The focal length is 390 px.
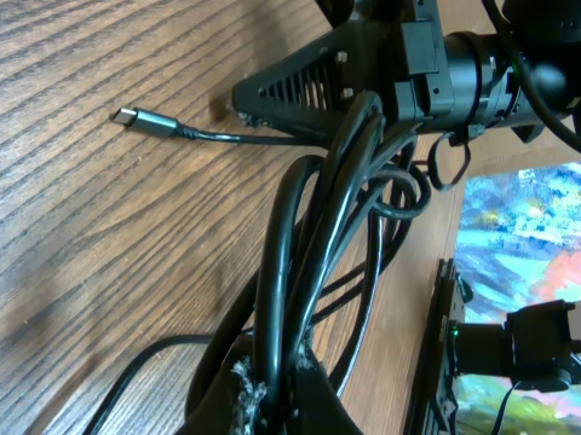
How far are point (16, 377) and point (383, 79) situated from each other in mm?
210

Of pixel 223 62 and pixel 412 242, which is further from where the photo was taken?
pixel 412 242

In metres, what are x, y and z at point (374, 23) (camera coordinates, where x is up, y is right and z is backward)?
(0.108, 0.047, -0.219)

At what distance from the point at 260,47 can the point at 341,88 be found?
0.089 m

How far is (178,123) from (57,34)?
64 mm

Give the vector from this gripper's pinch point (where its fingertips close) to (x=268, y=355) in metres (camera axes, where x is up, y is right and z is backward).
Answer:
(0.008, -0.001, 0.023)

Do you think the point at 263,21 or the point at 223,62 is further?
the point at 263,21

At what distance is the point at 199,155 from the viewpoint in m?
0.216

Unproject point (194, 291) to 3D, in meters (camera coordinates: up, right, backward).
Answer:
(-0.038, -0.050, -0.202)

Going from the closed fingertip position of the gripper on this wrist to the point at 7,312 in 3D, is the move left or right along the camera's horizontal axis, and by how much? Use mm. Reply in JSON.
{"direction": "left", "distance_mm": 94}

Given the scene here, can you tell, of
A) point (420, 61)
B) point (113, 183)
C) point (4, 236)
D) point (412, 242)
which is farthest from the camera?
point (412, 242)

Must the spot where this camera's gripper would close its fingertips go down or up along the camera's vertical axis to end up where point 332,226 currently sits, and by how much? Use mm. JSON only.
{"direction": "up", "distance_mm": 32}

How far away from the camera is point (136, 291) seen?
0.569ft

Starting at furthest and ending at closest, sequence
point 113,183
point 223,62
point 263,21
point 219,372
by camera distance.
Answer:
point 263,21
point 223,62
point 113,183
point 219,372

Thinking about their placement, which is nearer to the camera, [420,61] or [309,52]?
[420,61]

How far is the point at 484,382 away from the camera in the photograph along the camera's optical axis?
45.8cm

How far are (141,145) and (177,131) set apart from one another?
0.023 metres

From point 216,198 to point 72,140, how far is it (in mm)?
84

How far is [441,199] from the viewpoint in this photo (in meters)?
0.680

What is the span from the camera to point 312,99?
226 mm

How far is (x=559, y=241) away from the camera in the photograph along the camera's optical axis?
97.5cm

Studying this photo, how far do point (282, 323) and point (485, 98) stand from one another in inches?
8.00

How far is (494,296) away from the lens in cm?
113.8

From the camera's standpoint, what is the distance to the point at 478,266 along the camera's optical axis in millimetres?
1102

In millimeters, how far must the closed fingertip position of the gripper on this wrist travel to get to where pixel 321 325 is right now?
214

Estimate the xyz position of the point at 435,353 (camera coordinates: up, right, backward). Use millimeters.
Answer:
(-167, 177, -483)

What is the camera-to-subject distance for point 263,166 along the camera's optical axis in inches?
10.42
